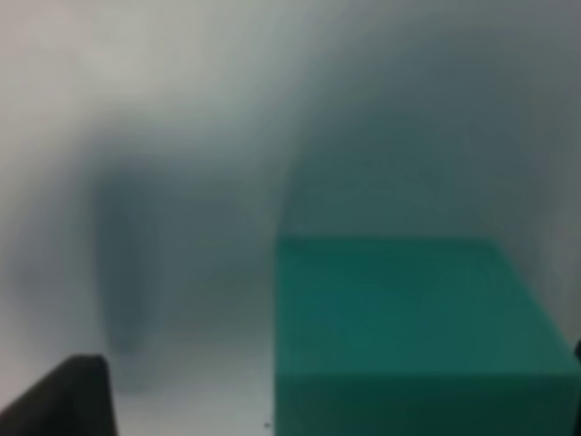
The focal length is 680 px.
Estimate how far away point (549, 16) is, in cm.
12.0
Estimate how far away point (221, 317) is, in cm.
13.7
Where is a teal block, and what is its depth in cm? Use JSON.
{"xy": [424, 367], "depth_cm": 9.4}
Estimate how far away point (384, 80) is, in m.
0.12
